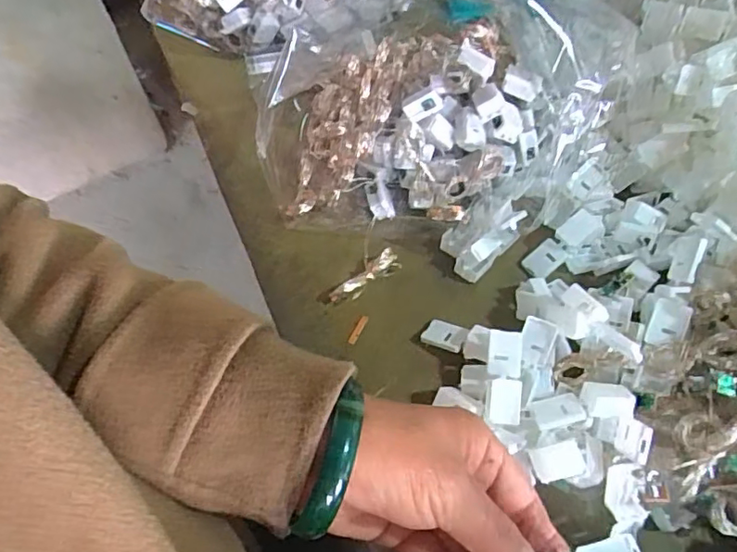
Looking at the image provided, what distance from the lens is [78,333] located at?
0.835ft

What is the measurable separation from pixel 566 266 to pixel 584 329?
7.4 cm

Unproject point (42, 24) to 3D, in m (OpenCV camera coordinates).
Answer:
(-0.544, -0.419, 0.967)

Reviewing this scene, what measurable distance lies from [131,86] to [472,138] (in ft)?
3.288

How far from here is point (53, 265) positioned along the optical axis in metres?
0.267

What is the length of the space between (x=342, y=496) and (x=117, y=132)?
115.2cm

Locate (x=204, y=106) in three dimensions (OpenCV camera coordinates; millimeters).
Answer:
(-134, -139, 475)

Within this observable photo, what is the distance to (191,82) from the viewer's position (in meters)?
0.486

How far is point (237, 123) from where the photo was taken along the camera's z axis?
462mm

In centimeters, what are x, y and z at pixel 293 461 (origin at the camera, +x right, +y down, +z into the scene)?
(-3.1, 7.6, 23.7)

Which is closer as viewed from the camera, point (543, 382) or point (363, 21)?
point (543, 382)

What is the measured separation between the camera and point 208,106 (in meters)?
0.476

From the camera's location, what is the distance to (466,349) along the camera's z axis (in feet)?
1.147

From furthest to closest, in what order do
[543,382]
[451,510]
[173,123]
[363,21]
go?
[173,123] > [363,21] > [543,382] > [451,510]

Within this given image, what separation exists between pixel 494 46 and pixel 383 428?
297 mm

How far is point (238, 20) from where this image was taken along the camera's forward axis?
1.517 feet

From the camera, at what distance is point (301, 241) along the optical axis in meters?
0.409

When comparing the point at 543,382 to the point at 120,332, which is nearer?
the point at 120,332

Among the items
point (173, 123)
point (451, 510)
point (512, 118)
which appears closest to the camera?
point (451, 510)

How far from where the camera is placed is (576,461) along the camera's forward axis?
0.297 meters

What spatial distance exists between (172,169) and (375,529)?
1.188 metres

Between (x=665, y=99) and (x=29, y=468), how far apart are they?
426mm

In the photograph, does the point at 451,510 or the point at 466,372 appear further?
the point at 466,372
